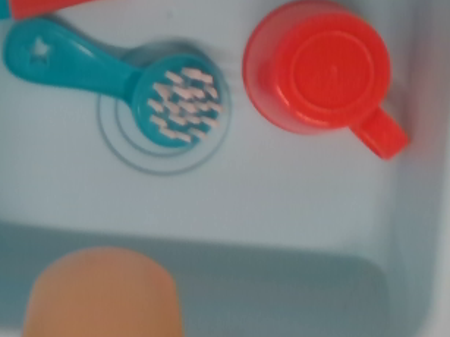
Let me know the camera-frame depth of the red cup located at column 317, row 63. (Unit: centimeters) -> 34.6 cm.
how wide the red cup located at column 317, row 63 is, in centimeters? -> 6.2 cm.
